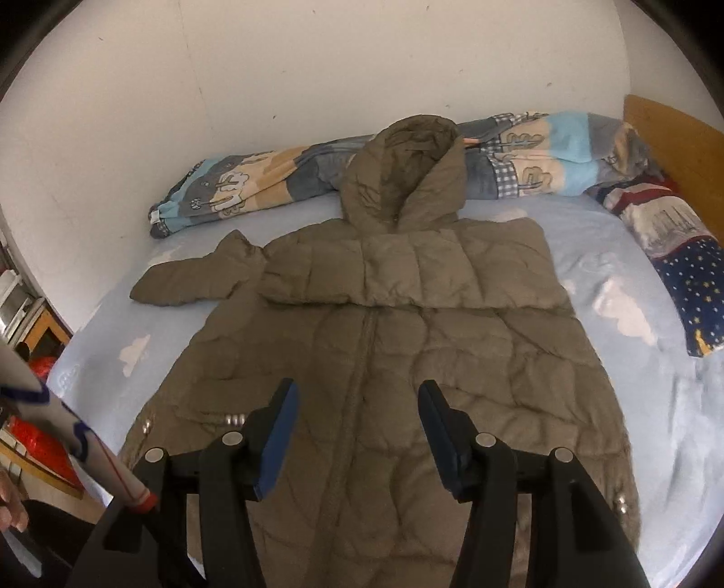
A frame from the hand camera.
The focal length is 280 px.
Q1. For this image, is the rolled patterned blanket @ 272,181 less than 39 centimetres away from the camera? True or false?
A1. False.

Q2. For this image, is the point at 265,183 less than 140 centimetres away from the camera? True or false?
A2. True.

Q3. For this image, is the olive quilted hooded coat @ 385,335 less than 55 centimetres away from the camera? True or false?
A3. True.

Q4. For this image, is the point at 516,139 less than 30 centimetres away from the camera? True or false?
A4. False.

